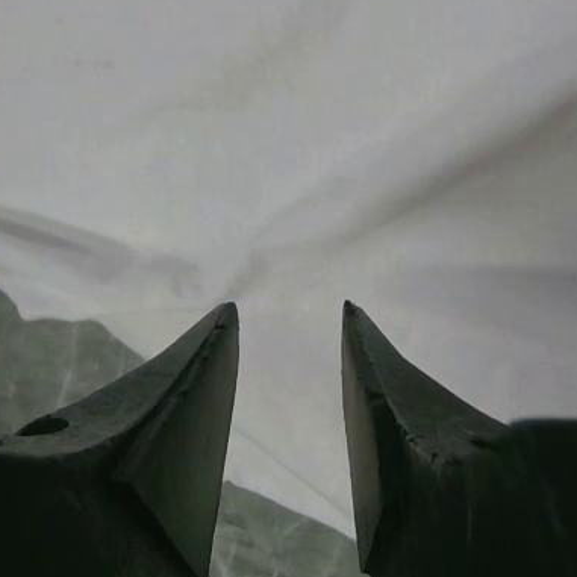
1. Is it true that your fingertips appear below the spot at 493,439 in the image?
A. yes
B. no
B. no
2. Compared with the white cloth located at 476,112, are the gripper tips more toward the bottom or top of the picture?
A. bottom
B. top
A. bottom
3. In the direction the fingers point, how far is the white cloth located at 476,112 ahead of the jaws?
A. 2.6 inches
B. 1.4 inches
A. 2.6 inches
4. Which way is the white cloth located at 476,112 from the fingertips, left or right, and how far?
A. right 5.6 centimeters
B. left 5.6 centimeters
A. right 5.6 centimeters
